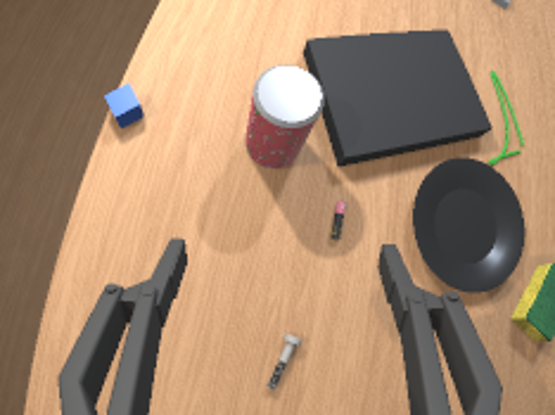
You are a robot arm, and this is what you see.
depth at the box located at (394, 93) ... 47.5 centimeters
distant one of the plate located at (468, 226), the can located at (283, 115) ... the plate
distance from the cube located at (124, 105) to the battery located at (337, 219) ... 27.2 centimeters
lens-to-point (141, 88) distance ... 46.6 centimeters
